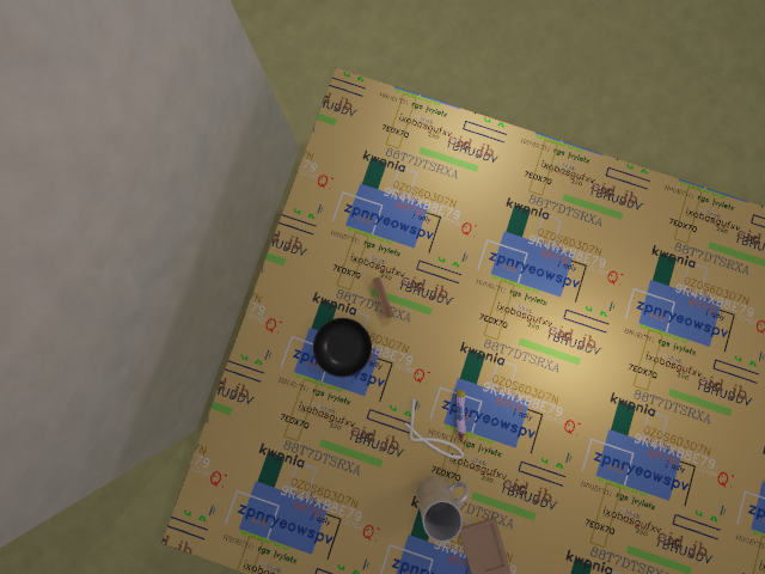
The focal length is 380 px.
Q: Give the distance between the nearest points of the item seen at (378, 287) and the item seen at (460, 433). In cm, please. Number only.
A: 21
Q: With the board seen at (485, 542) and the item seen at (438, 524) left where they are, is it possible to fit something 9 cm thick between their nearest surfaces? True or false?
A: False.
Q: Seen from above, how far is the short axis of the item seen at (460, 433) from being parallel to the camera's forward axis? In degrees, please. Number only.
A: 90
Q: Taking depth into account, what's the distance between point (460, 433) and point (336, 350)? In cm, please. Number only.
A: 32
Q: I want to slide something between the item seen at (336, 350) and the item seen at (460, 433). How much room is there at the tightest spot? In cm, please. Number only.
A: 20
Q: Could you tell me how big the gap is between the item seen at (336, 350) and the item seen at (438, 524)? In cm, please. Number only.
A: 27
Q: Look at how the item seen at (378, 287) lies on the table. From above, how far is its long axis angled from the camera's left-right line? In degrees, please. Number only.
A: 71
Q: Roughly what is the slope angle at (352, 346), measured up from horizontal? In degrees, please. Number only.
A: 1
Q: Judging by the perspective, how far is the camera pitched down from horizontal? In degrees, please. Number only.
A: 85
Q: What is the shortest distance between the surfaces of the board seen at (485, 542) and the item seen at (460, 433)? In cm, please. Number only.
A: 17
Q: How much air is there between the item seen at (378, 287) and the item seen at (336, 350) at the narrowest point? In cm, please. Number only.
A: 5
